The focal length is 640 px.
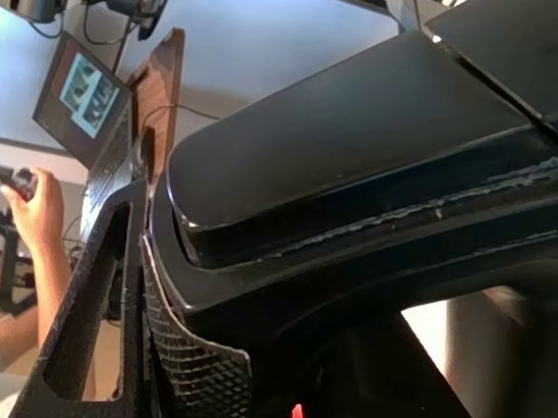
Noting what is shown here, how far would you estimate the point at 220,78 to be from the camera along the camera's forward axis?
164.5 cm

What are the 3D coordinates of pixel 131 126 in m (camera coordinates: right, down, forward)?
(-0.295, -0.165, 1.242)

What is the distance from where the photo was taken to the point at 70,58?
1331 millimetres

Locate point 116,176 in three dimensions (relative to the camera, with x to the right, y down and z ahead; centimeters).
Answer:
(-33.4, -6.8, 127.4)

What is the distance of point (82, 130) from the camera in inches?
56.91

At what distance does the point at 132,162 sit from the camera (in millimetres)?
1183

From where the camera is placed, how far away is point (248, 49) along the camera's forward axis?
5.289 ft

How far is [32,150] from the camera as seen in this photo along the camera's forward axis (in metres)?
1.746

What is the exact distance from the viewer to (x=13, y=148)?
172.1 cm

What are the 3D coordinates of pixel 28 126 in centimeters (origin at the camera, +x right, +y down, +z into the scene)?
(-68.3, -23.0, 166.6)

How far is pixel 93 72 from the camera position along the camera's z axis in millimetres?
1303

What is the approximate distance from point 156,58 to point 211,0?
0.317 metres

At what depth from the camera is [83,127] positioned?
1.440m
